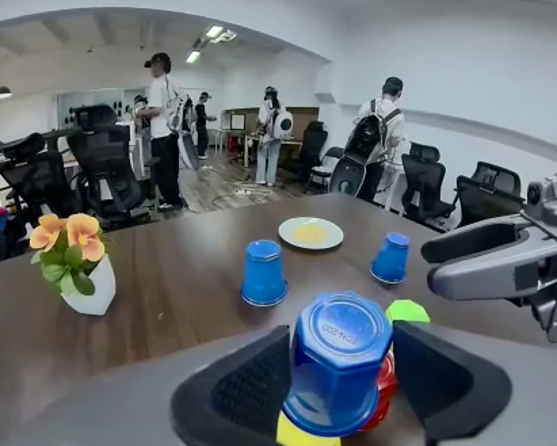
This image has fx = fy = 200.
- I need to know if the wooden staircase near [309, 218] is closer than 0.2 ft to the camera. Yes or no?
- I can't tell, because I don't see any wooden staircase.
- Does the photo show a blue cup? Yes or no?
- yes
